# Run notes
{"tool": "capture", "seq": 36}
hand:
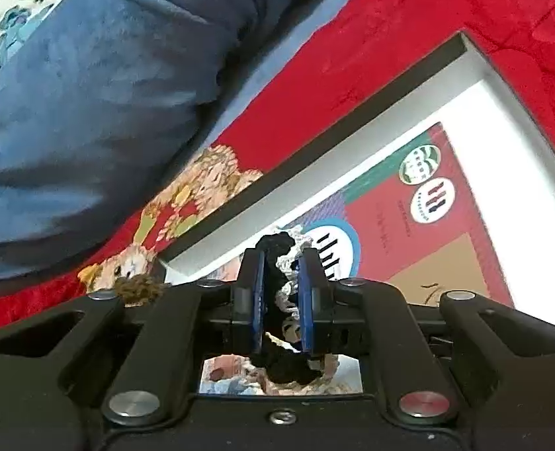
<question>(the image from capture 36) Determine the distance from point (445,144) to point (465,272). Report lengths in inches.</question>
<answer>4 in</answer>
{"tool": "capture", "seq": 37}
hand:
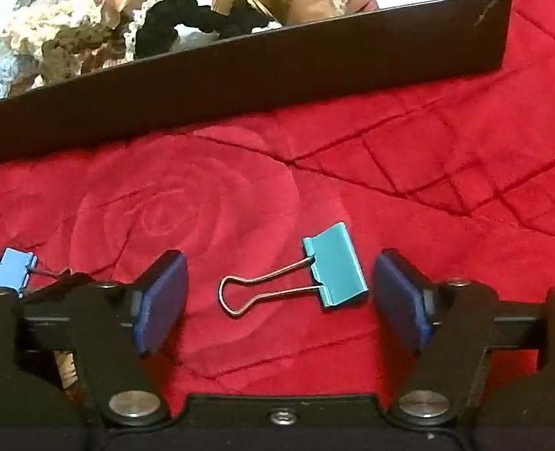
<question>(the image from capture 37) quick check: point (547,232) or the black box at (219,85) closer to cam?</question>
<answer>Point (547,232)</answer>
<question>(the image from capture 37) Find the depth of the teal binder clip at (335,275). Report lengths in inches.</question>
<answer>6 in</answer>
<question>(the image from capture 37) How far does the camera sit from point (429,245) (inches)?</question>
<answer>7 in</answer>
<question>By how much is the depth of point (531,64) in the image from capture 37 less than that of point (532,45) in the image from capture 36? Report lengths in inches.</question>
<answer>3 in</answer>
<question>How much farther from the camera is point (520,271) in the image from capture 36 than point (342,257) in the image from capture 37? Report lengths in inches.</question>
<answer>2 in</answer>
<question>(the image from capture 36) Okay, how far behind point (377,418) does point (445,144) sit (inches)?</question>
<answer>9 in</answer>
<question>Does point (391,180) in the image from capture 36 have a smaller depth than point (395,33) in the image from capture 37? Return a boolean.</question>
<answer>False</answer>
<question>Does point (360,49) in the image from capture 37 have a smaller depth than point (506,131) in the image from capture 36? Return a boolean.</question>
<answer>True</answer>
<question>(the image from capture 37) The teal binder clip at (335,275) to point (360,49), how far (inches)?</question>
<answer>4 in</answer>
